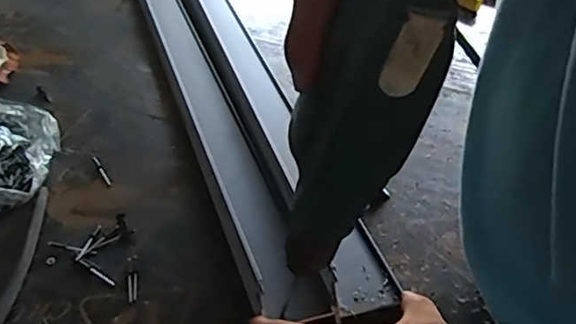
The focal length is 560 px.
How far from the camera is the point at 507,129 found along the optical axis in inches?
11.91

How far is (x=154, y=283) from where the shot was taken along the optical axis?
1.325ft

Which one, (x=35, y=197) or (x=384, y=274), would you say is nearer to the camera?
(x=384, y=274)

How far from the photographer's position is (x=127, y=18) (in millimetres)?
738

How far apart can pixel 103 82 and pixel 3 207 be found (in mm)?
216

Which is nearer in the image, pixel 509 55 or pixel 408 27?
pixel 408 27

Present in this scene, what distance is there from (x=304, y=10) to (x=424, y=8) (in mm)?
59

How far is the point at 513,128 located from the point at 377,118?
0.328 feet

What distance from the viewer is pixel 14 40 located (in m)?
0.658

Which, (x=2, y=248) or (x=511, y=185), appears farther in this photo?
(x=2, y=248)

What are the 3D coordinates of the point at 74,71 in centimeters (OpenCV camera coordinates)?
(-24.4, -10.3, 62.4)

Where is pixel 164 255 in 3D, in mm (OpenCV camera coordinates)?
(-94, 71, 423)

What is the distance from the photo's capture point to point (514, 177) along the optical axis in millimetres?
302

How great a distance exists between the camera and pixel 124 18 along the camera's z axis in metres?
0.735

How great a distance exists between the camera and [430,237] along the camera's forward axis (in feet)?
1.516

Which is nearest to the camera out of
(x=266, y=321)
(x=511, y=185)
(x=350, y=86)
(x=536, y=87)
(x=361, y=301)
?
(x=350, y=86)

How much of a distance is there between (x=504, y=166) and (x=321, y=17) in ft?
0.466

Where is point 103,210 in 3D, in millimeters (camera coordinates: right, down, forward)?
(-152, 40, 455)

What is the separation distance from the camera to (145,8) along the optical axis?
75.8 cm

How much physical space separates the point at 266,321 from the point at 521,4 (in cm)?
22.7

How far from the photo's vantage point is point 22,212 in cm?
44.2

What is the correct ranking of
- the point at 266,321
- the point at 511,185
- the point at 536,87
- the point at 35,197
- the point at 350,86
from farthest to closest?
the point at 35,197 > the point at 266,321 > the point at 511,185 > the point at 536,87 > the point at 350,86

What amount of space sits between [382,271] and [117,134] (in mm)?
287
